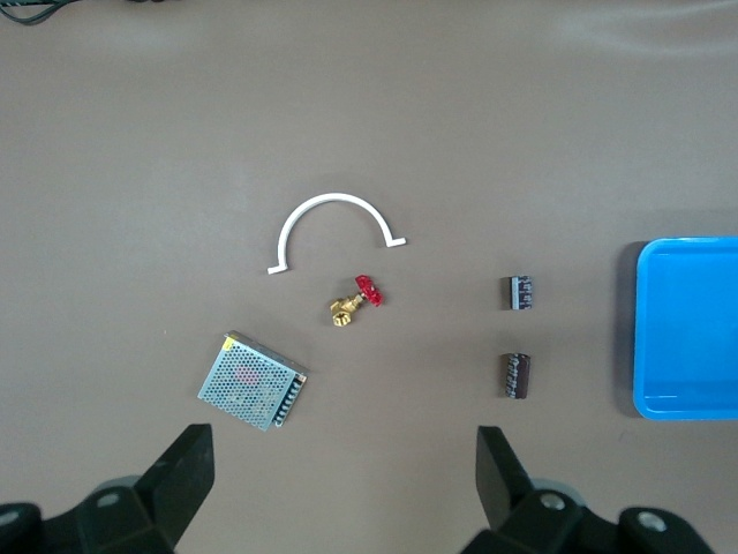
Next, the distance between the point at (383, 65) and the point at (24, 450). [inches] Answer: Roughly 30.8 in.
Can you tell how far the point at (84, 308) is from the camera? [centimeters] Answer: Maybe 65.7 cm.
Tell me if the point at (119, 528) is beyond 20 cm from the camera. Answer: no
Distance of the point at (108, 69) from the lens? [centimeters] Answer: 63.3 cm from the camera.
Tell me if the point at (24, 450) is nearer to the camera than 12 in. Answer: no
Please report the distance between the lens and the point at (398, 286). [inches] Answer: About 25.9 in from the camera.
